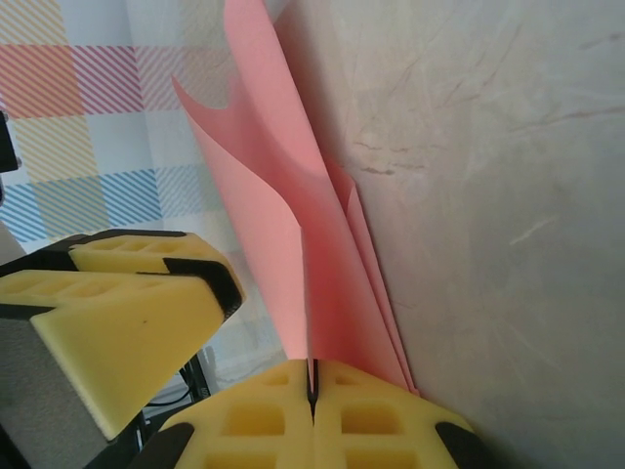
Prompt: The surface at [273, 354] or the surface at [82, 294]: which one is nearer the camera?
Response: the surface at [82, 294]

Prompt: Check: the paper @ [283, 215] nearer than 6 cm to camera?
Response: no

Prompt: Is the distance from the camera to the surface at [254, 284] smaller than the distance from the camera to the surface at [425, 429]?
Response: no

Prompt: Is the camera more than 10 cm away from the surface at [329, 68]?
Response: no

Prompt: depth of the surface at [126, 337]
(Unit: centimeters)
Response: roughly 9.3 cm

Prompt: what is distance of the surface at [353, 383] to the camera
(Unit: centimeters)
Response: roughly 7.8 cm

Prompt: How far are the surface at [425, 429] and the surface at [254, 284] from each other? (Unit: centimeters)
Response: roughly 11.7 cm

